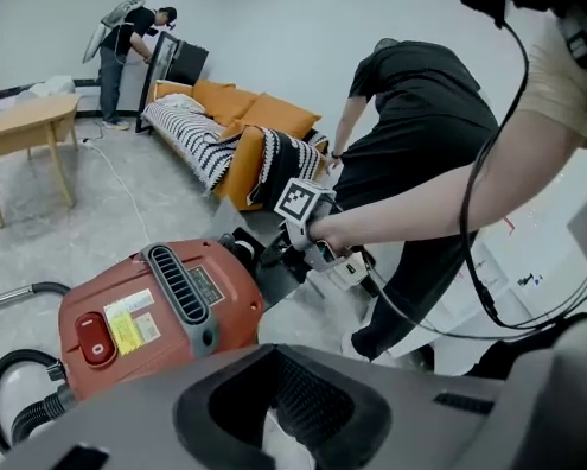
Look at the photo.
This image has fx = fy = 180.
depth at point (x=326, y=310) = 91.2 centimeters
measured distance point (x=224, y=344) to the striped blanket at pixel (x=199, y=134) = 106.4 centimeters
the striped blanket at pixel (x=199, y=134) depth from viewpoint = 85.9 centimeters
